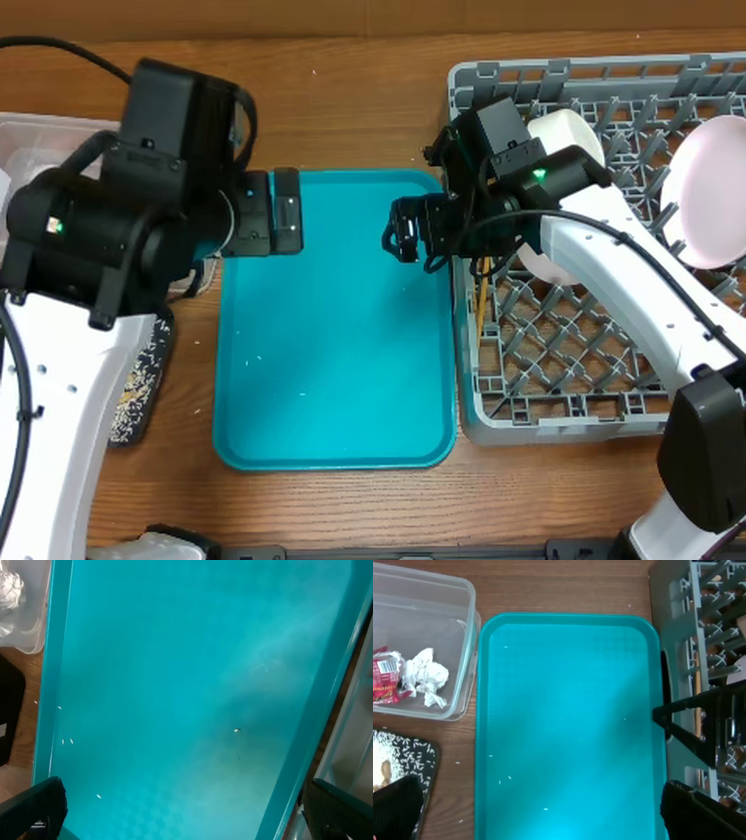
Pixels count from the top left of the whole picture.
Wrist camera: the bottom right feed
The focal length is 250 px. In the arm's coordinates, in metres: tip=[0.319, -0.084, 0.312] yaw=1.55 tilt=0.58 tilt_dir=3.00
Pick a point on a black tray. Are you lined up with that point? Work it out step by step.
Black tray: pixel (420, 753)
Where the gripper would land: (526, 744)
Error right in the picture ≈ -0.166 m
Error up in the picture ≈ -0.016 m
Picture right, in the arm's axes = (cos(yaw), sin(yaw)) = (cos(1.55), sin(1.55)) = (0.021, 1.000)
Picture up, in the arm's axes = (-sin(yaw), cos(yaw)) = (-1.000, 0.021)
Move = error right × picture right + error up × picture up = -0.166 × (0.021, 1.000) + (-0.016) × (-1.000, 0.021) = (0.013, -0.166) m
New position = tip + move = (0.319, -0.084) + (0.013, -0.166) = (0.332, -0.250) m
Length of the move = √(0.013² + (-0.166)²) = 0.167 m
Lined up (within 0.02 m)? 0.167 ≥ 0.02, so no
